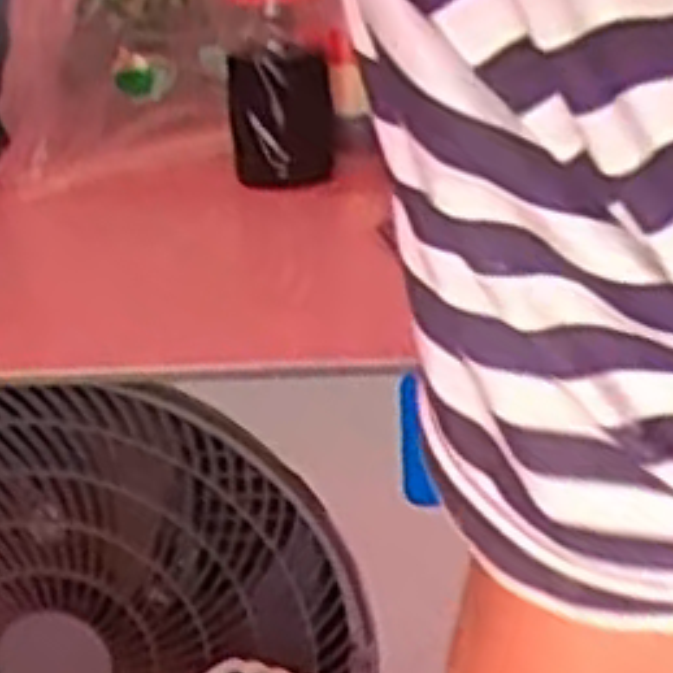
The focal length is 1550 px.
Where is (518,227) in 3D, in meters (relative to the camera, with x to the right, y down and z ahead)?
(0.031, -0.018, 0.267)

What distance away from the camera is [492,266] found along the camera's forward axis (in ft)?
0.894

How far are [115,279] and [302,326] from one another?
14.5 centimetres

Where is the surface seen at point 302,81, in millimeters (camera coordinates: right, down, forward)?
(-24, -181, 1124)

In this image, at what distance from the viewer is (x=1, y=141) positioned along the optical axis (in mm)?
1140

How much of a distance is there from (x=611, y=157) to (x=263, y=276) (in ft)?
3.008

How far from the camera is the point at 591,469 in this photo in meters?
0.306

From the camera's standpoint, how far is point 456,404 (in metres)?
0.328

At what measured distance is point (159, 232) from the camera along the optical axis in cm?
116.0

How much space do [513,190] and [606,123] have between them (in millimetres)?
21

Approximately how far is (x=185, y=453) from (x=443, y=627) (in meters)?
0.244

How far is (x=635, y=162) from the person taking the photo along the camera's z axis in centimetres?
25.0

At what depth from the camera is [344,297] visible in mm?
1166

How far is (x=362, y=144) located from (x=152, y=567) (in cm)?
38.1

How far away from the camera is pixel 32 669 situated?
3.531 feet

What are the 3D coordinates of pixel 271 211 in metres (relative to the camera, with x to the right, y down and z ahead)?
(-0.049, -0.093, 1.176)

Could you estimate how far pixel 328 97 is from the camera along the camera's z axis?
1.138m

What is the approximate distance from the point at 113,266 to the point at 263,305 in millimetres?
116
